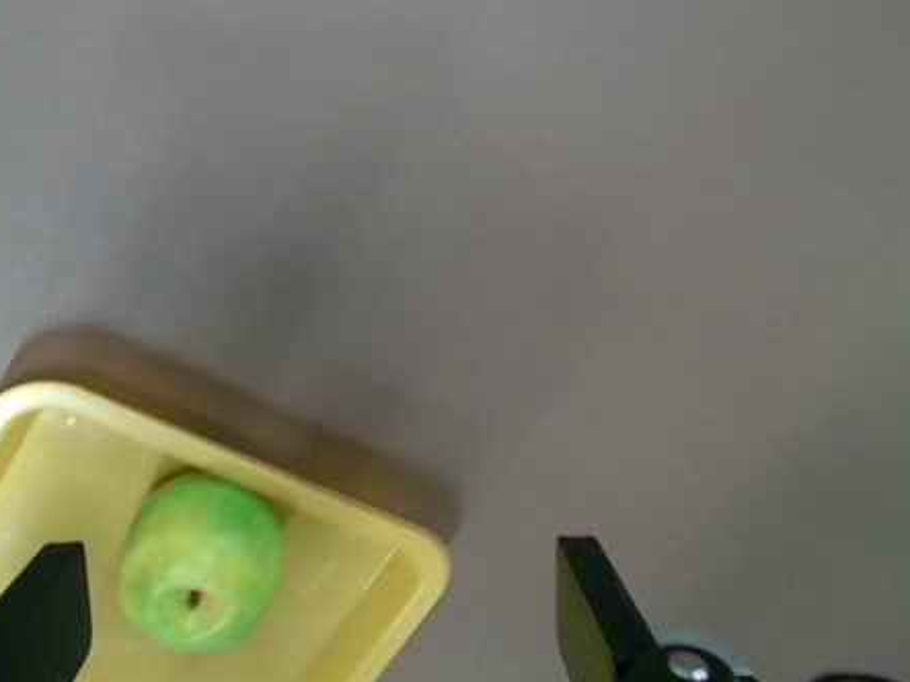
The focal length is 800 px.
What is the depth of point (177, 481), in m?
0.400
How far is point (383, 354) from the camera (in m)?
0.414
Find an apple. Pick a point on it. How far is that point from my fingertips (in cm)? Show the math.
Where the fingertips would meet: at (324, 553), depth ≈ 16.4 cm
Apple: at (204, 543), depth ≈ 36.8 cm
Forward = object depth - fingertip depth = 36.8 - 16.4 = 20.4 cm
Right of the fingertips ≈ -6.9 cm
Down from the fingertips ≈ 7.0 cm
Distance = √(forward² + right² + down²) = √(20.4² + (-6.9)² + 7.0²) = 22.6 cm
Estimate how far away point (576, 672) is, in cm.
13.5
